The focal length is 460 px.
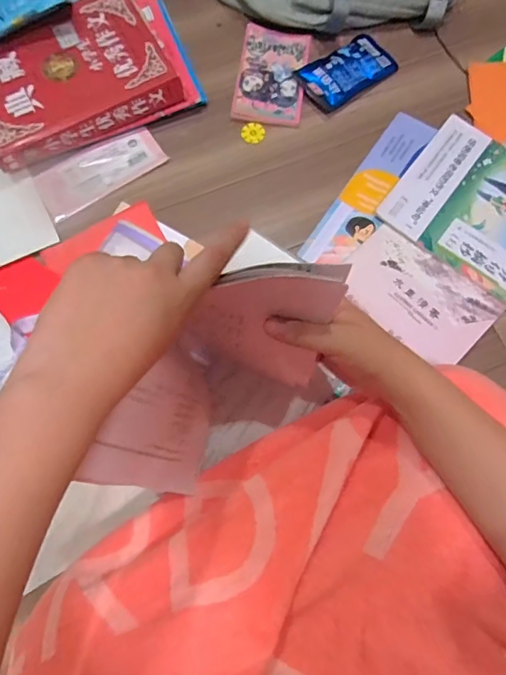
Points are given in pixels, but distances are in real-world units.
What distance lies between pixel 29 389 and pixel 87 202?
0.418 meters

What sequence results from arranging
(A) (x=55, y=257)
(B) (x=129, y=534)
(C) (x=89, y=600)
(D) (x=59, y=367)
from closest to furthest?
(D) (x=59, y=367) → (C) (x=89, y=600) → (B) (x=129, y=534) → (A) (x=55, y=257)

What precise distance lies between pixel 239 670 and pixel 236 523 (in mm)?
104

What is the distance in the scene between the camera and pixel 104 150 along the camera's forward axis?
2.047ft

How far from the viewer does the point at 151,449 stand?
0.377 meters

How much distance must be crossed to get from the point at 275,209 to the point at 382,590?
0.431 meters

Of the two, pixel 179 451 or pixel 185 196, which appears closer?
pixel 179 451

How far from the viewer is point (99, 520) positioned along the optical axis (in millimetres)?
490

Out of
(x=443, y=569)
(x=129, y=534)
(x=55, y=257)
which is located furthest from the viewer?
(x=55, y=257)

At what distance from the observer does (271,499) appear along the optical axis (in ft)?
1.328

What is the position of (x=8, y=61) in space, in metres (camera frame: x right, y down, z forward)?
(-0.323, -0.365, 0.611)

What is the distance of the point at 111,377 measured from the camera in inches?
9.94

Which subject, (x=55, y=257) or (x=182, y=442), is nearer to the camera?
(x=182, y=442)

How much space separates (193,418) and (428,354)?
0.943 feet

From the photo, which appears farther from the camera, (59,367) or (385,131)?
(385,131)

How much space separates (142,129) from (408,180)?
0.363 m

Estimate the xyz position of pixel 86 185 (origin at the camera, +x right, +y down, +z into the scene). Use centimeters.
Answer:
(-21.5, -19.6, 59.5)

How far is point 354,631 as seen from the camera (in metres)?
0.369

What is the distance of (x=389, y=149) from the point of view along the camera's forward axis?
0.614 meters

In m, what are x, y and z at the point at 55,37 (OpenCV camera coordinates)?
(-0.266, -0.404, 0.623)

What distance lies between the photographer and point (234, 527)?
0.400 meters

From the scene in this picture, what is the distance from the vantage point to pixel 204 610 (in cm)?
36.8

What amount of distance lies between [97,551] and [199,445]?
5.17 inches
